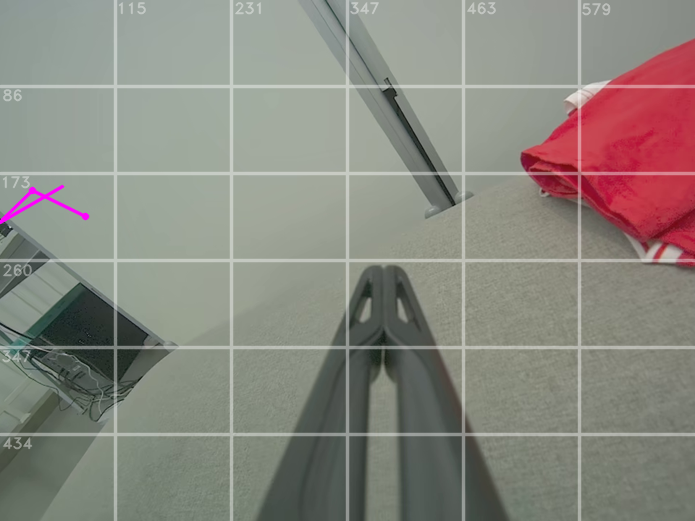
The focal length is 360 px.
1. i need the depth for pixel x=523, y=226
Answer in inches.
11.9
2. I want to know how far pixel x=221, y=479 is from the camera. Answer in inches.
12.0
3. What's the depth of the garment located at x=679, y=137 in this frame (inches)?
7.7
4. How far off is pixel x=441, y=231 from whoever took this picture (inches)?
15.5
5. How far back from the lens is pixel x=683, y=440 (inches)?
5.2
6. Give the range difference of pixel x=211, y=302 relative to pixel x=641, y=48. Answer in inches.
22.7
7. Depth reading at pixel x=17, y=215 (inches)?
39.3
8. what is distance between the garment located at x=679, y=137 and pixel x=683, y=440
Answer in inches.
7.2
